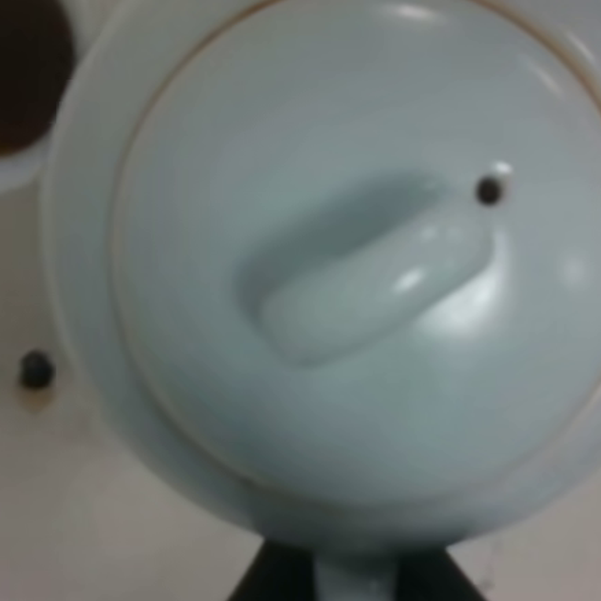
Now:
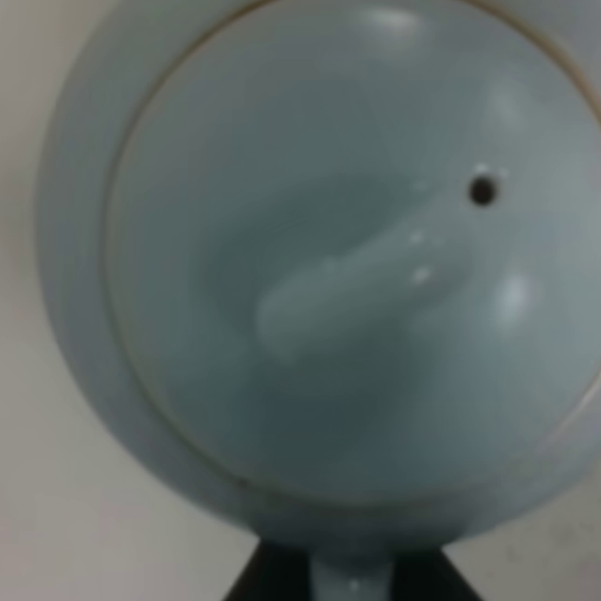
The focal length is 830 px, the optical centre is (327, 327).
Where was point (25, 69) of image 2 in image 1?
out of view
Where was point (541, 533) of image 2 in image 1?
out of view
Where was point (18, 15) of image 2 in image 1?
out of view
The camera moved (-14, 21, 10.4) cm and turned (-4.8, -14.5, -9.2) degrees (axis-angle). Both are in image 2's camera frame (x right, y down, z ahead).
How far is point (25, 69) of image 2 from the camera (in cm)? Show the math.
In image 1: out of view, so can't triangulate
Estimated depth ≈ 25.8 cm
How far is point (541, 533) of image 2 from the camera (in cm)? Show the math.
In image 1: out of view, so can't triangulate
Estimated depth ≈ 21.7 cm
